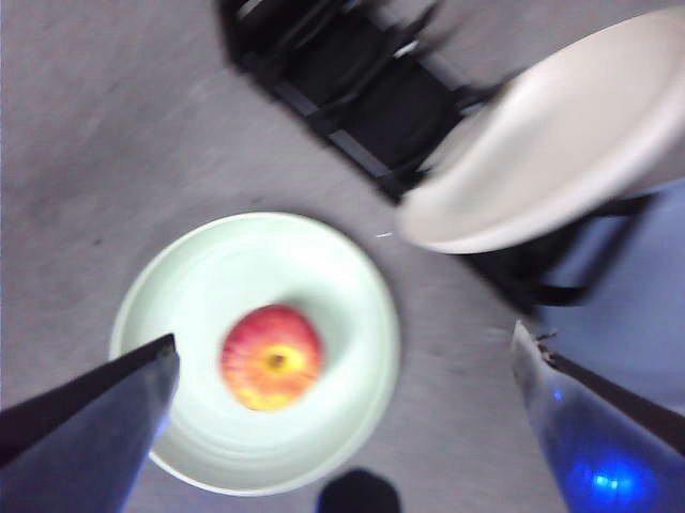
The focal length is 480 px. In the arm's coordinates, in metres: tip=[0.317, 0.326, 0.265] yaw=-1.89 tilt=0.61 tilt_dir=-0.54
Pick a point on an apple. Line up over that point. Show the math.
Apple: at (272, 357)
Where the gripper would land: (304, 356)
Error right in the image ≈ -0.020 m
Error up in the image ≈ 0.000 m
Image right, in the arm's axes = (cos(yaw), sin(yaw)) = (cos(-1.89), sin(-1.89)) = (-0.314, -0.949)
Image up, in the arm's axes = (-sin(yaw), cos(yaw)) = (0.949, -0.314)
Move = error right × image right + error up × image up = -0.020 × (-0.314, -0.949) + 0.000 × (0.949, -0.314) = (0.006, 0.019) m
New position = tip + move = (0.317, 0.326) + (0.006, 0.019) = (0.323, 0.345) m
Length of the move = √(0.006² + 0.019²) = 0.01992 m
Lined up to begin with (within 0.02 m)? 0.01992 < 0.02, so yes
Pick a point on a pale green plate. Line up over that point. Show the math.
Pale green plate: at (243, 262)
Where the gripper would land: (304, 356)
Error right in the image ≈ -0.046 m
Error up in the image ≈ 0.072 m
Image right, in the arm's axes = (cos(yaw), sin(yaw)) = (cos(-1.89), sin(-1.89)) = (-0.314, -0.949)
Image up, in the arm's axes = (-sin(yaw), cos(yaw)) = (0.949, -0.314)
Move = error right × image right + error up × image up = -0.046 × (-0.314, -0.949) + 0.072 × (0.949, -0.314) = (0.083, 0.021) m
New position = tip + move = (0.317, 0.326) + (0.083, 0.021) = (0.400, 0.347) m
Length of the move = √(0.083² + 0.021²) = 0.086 m
Lined up to begin with (within 0.02 m)? 0.086 ≥ 0.02, so no
